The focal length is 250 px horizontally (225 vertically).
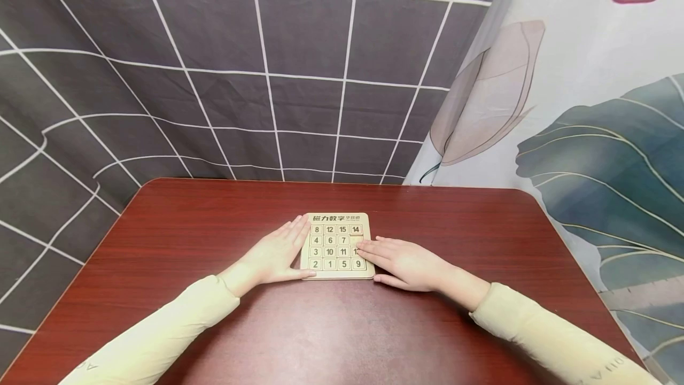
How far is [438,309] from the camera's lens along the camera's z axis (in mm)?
465

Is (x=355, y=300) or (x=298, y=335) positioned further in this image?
(x=355, y=300)

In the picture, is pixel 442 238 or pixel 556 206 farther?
pixel 556 206

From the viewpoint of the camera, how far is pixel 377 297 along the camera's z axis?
1.545ft

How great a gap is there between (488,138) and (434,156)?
0.118 meters

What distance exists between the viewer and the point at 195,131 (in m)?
0.511

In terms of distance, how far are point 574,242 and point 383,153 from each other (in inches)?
18.58

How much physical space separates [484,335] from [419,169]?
1.277ft

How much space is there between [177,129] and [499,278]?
2.330 ft

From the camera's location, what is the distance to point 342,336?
0.424 m

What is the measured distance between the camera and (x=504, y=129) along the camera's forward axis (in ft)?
1.623

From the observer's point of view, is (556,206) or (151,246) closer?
(151,246)

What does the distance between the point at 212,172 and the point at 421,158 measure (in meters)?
0.518

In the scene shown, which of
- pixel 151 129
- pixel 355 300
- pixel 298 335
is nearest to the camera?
pixel 298 335

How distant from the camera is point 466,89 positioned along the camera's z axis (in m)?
0.475

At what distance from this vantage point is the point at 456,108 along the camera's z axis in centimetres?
50.7

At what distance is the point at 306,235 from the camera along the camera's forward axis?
0.532 metres

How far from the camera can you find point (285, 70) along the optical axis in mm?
404

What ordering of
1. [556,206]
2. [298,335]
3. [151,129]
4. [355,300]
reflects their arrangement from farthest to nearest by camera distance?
[556,206], [151,129], [355,300], [298,335]

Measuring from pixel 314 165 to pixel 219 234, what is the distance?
0.269 metres

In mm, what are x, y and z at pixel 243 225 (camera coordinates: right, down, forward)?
(-210, 82, 556)

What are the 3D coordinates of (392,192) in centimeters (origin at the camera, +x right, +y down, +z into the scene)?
(14.4, 0.0, 66.4)

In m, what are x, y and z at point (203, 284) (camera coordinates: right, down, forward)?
(-0.201, 0.152, 0.374)
